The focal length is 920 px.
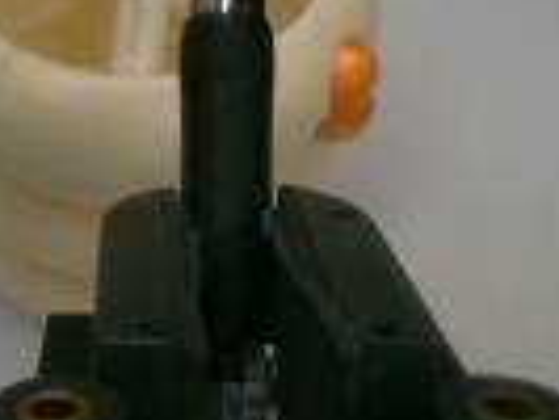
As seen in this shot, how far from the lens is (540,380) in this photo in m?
0.257

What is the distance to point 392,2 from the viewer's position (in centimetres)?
32.4

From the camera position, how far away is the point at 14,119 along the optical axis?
0.527 feet

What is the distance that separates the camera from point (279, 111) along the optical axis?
0.172 meters

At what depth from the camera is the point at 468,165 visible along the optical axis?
0.291 meters

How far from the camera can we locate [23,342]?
0.236m

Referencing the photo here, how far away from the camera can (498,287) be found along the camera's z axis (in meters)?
0.270

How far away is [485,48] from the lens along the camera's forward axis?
0.319m
